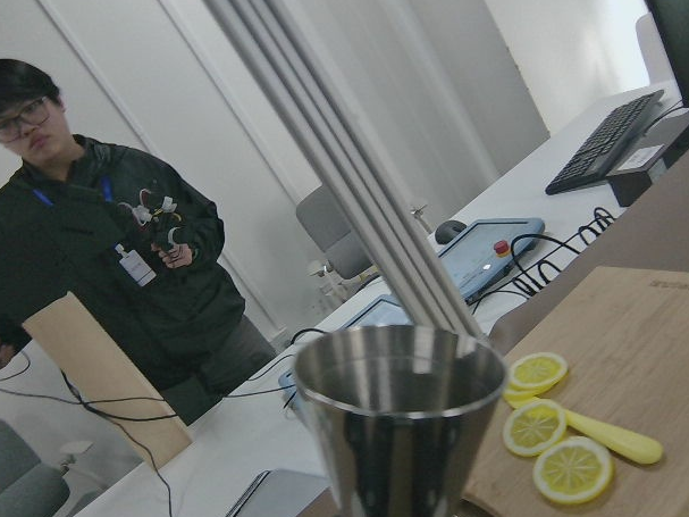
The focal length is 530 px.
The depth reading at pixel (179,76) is 233.1 cm.
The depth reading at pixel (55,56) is 213.9 cm.
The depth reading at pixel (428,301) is 57.9 cm.
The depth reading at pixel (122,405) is 105.2 cm.
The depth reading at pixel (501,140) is 254.5 cm.
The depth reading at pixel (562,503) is 38.0 cm.
